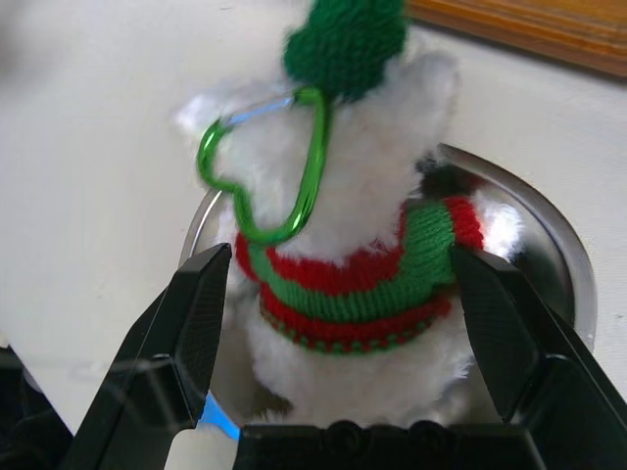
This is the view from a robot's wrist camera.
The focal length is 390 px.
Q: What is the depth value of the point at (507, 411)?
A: Depth: 7.4 cm.
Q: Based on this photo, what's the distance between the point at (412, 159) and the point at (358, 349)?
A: I get 5.5 cm.
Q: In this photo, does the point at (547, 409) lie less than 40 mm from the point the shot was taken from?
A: No
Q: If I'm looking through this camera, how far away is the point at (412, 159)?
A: It's roughly 10.6 cm from the lens.
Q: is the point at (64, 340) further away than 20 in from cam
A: No
